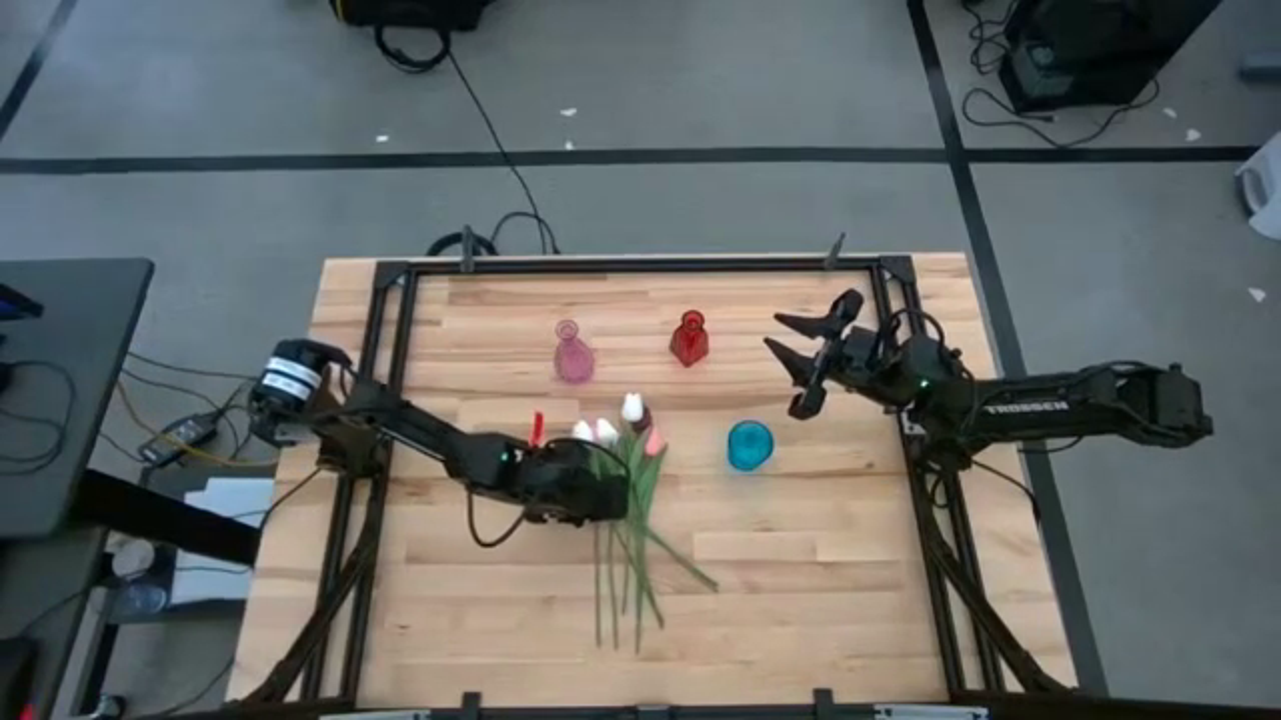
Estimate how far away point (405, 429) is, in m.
0.71
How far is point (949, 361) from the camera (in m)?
0.78
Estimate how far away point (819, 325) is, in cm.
86.2
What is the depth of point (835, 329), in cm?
86.1
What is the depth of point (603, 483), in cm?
89.1
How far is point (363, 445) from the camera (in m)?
0.90
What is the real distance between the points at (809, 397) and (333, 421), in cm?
56.6
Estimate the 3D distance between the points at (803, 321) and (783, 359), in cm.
5.9
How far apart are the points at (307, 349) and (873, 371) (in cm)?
68.9
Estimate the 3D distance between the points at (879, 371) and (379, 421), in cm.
62.1
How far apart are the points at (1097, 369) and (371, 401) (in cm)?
82.4
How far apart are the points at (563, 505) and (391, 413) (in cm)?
23.1
